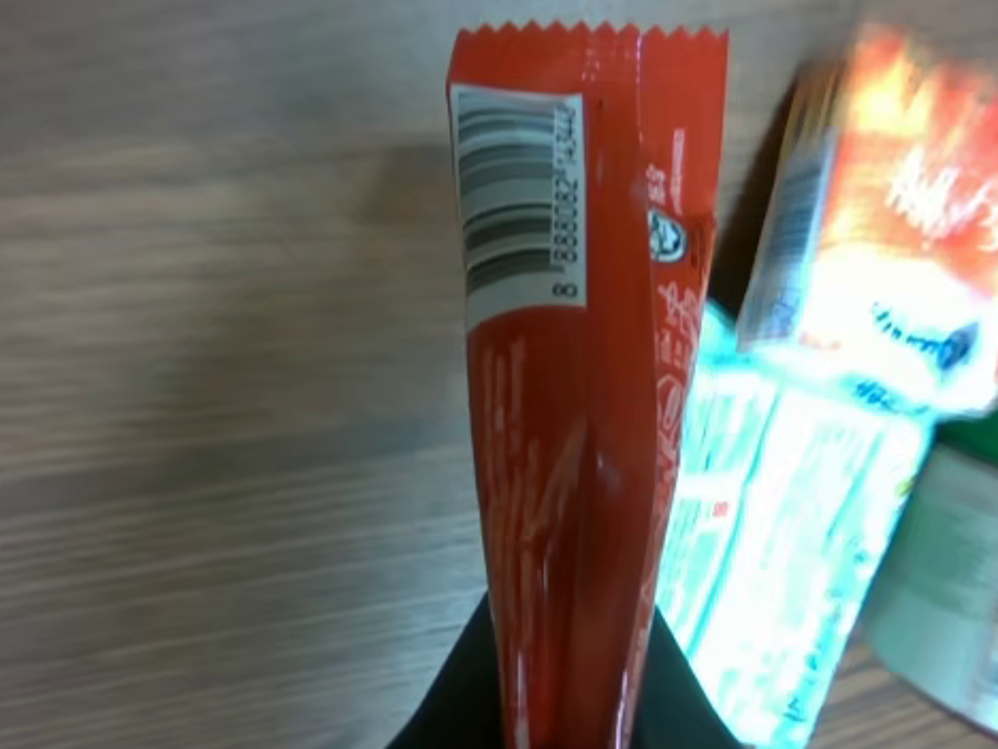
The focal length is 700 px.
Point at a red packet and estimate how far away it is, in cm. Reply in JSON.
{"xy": [583, 105], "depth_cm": 7.5}
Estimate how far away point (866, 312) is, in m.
0.16
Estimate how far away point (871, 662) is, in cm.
22.6
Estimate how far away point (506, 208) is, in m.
0.07
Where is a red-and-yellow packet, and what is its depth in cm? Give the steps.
Position in the image: (886, 276)
Edge pixels: (860, 396), (942, 60)
Size in pixels = sqrt((942 - 860)**2 + (396 - 60)**2) = 346 px
True size ~ 7.9 cm
Distance = focal length * true size / size in pixels = 700 * 7.9 / 346 = 16.0 cm
